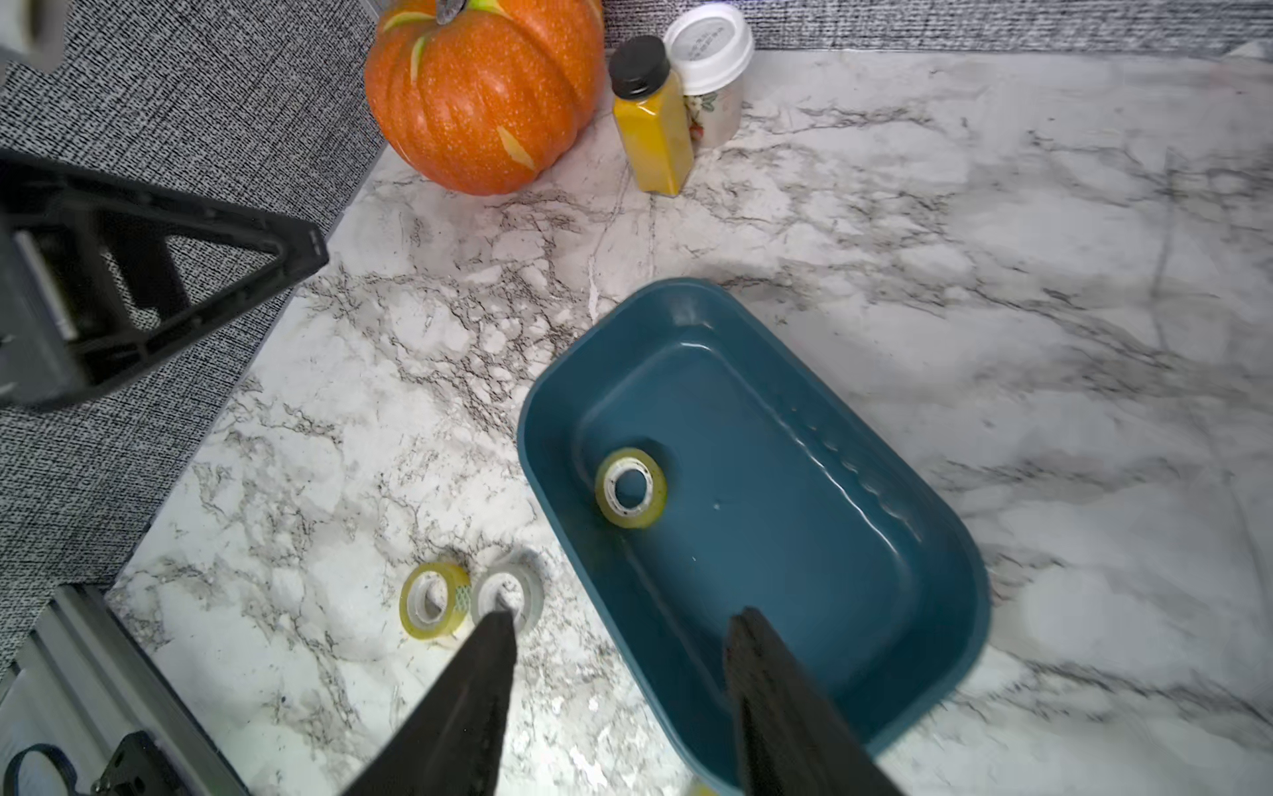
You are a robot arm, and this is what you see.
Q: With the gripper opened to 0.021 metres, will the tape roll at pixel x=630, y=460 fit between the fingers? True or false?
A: False.
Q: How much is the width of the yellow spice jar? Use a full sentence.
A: The span of the yellow spice jar from edge to edge is 0.055 metres.
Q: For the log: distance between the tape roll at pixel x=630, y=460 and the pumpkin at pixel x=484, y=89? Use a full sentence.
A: The vector from the tape roll at pixel x=630, y=460 to the pumpkin at pixel x=484, y=89 has a length of 0.285 metres.
